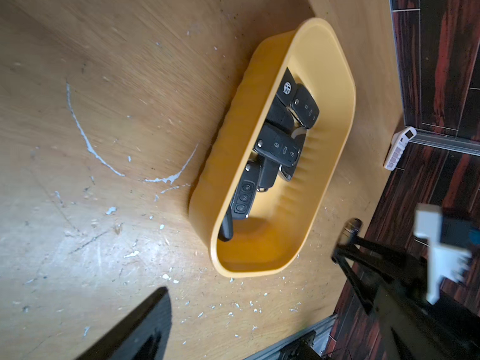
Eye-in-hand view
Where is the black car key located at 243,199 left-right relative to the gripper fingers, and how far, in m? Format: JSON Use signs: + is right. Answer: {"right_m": -0.033}
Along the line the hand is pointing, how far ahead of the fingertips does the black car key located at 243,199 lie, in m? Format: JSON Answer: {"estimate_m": 0.153}
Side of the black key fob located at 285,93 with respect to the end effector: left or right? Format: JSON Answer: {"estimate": "right"}
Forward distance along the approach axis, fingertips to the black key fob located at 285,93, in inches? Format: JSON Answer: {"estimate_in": 8.3}
